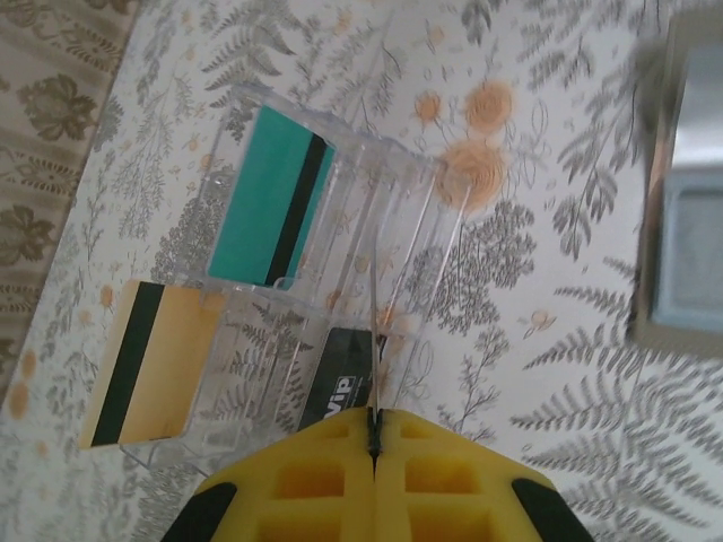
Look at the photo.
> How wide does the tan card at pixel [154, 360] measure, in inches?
2.0 in.
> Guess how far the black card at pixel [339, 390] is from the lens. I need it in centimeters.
24.6 cm.
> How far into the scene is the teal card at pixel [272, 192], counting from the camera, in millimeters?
225 mm.
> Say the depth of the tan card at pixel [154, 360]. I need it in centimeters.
22.4 cm.
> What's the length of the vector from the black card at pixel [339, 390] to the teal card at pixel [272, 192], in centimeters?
11.4 cm.
